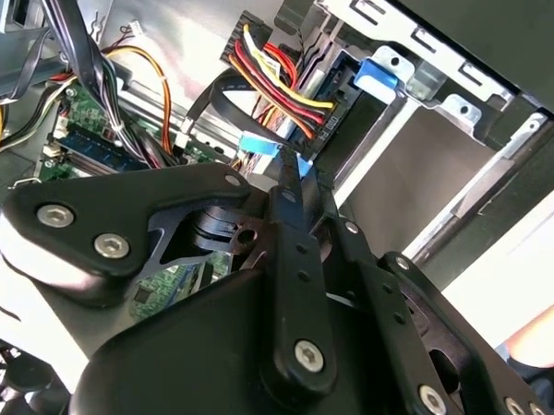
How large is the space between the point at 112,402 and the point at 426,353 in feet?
0.20

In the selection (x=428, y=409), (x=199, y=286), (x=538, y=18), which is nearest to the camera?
(x=428, y=409)

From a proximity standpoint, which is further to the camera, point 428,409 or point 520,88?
point 520,88

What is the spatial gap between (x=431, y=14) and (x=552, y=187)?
87 mm

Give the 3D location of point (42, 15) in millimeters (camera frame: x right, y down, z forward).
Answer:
(-174, -143, 265)

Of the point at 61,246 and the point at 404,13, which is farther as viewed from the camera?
the point at 404,13

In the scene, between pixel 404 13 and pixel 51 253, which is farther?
pixel 404 13

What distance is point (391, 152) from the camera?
11.25 inches

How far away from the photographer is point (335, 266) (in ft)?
0.35

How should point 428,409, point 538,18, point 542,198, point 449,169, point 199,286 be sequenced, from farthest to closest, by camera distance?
point 199,286 → point 449,169 → point 542,198 → point 538,18 → point 428,409

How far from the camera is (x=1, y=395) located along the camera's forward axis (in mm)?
296

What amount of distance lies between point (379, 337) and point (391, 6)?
10.6 centimetres

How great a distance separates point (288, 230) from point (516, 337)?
0.47 m

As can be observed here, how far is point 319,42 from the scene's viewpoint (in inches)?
8.45

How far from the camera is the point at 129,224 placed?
0.08 meters

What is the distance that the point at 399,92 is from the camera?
153 mm

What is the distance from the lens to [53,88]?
0.913 feet

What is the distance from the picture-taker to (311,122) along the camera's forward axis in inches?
6.01

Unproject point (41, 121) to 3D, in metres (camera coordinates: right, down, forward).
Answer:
(-0.195, -0.071, 0.296)

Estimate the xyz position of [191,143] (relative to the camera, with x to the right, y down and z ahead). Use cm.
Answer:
(-7.4, -5.5, 31.4)

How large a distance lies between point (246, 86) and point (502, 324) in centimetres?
41.5

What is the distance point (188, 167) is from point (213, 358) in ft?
0.19

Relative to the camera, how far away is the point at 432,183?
0.709 ft
